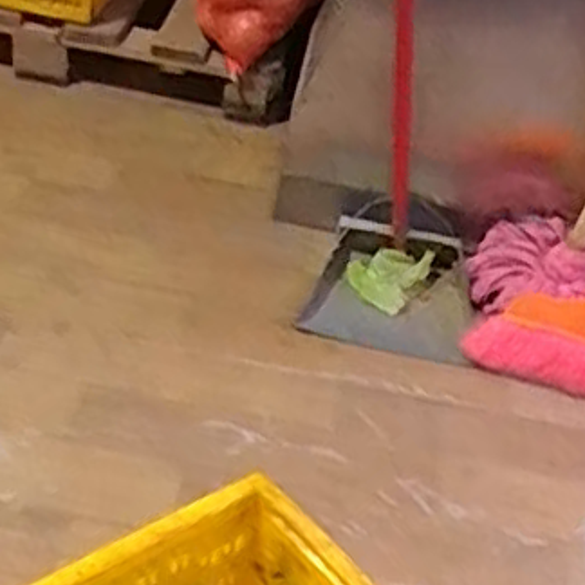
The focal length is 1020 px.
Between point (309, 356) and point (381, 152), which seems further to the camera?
point (381, 152)

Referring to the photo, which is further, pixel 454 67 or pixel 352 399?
pixel 454 67

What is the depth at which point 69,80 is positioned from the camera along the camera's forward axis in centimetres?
253.8

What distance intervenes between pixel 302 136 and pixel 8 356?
2.173 feet

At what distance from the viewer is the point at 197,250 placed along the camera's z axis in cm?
182.8

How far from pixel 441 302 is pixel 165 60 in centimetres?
102.4

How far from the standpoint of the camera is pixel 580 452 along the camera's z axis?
143.3 centimetres

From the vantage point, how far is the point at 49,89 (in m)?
2.526

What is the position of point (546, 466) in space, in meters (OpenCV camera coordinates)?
(0.351, 0.241, 1.410)

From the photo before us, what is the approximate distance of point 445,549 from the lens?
1.294 meters

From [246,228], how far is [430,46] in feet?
1.531

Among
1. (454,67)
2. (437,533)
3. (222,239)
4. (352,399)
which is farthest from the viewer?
(222,239)

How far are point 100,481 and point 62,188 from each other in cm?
80.2

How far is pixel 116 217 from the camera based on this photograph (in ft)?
6.289

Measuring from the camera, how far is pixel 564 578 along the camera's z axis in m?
1.268

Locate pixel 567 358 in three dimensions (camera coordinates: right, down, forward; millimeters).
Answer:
(406, 98, 1509)

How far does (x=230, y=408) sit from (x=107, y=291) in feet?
1.157

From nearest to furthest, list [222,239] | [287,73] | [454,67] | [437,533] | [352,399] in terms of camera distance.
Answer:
1. [437,533]
2. [352,399]
3. [454,67]
4. [222,239]
5. [287,73]

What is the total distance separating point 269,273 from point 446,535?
61.6 cm

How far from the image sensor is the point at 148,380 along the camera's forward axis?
153.7 centimetres

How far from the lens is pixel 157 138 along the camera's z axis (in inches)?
87.10

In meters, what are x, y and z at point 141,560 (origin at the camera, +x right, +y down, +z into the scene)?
(-0.097, 0.172, 0.650)
